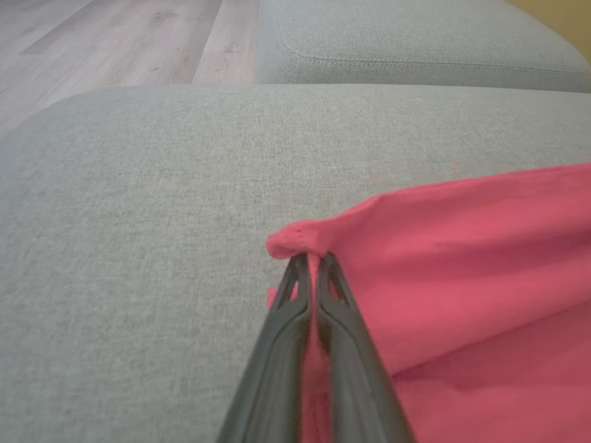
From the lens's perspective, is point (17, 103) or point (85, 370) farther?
point (17, 103)

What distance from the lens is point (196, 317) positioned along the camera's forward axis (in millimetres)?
127

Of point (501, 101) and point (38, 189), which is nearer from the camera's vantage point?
point (38, 189)

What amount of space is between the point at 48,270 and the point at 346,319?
0.147 metres

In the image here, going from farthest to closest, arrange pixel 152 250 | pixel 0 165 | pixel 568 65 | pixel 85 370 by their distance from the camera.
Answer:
pixel 568 65, pixel 0 165, pixel 152 250, pixel 85 370

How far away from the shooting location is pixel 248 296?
13.3 cm

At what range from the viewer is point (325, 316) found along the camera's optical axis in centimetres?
7.6

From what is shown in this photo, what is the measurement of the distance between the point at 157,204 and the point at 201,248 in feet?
0.144

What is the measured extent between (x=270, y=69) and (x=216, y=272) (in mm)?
423

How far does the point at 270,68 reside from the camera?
0.479 metres

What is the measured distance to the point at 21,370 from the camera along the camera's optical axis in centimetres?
11.5

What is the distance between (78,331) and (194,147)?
0.423ft

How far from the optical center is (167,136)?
221 millimetres

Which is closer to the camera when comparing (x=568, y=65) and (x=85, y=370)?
(x=85, y=370)

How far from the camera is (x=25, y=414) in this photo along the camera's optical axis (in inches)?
4.14

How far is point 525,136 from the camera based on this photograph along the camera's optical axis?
0.713 ft

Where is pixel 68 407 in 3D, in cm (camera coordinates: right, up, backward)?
(-8.1, -6.6, -10.6)

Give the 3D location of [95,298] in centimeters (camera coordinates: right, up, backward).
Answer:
(-8.7, -3.4, -13.5)

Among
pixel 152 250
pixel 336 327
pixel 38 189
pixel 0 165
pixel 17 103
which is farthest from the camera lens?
pixel 17 103

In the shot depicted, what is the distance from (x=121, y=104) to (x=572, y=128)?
1.204 feet

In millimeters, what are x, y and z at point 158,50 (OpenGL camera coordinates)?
(-555, 696, -1280)

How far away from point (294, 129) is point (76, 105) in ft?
0.651

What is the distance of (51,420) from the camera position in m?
0.104
